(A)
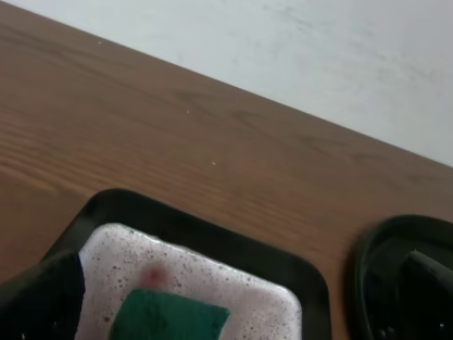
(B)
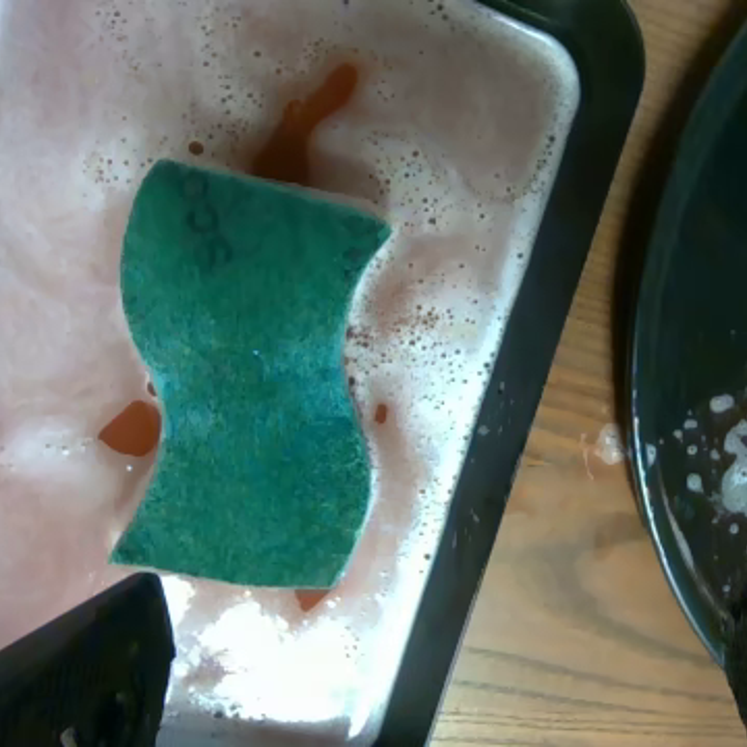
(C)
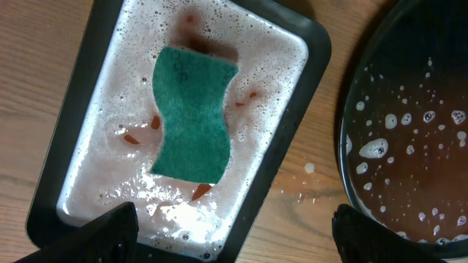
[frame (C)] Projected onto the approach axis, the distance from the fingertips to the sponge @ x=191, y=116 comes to 12.0 centimetres.
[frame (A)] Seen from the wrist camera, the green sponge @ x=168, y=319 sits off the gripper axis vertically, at 11.3 centimetres down.
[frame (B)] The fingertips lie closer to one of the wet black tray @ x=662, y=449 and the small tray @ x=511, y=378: the small tray.
